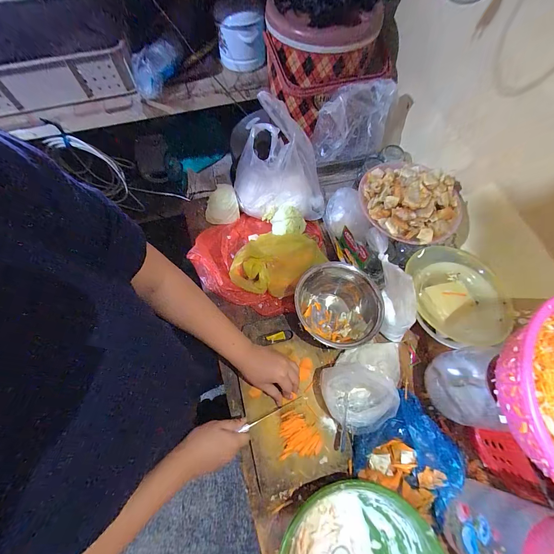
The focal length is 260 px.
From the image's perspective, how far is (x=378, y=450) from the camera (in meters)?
0.487

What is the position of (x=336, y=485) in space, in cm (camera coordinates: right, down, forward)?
(9.3, 32.7, 41.1)

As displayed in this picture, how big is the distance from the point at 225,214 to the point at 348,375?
47.5 cm

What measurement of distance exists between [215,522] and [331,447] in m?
0.930

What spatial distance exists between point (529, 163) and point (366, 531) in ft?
2.393

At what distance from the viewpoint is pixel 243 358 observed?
0.459 meters

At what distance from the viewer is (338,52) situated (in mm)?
609

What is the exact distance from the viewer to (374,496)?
1.433 ft

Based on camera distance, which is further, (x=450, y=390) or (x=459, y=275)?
(x=459, y=275)

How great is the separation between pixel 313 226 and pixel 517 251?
0.430 metres

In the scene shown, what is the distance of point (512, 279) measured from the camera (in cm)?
54.6

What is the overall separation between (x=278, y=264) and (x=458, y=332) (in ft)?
1.264

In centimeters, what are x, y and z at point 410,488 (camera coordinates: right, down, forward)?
(22.8, 36.1, 44.8)

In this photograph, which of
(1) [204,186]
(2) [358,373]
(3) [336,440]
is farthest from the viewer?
(1) [204,186]

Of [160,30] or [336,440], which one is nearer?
[336,440]

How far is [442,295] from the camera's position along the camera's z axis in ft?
1.869

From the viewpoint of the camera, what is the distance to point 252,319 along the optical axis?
1.931 feet

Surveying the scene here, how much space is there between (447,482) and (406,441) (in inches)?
3.52

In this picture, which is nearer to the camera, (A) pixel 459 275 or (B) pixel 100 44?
(A) pixel 459 275

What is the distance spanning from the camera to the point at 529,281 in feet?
1.721

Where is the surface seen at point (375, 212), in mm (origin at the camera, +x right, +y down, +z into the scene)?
(207, -134, 549)

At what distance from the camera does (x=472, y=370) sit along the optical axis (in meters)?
0.506

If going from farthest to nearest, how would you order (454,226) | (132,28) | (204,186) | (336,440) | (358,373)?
(204,186) > (132,28) > (454,226) > (336,440) > (358,373)
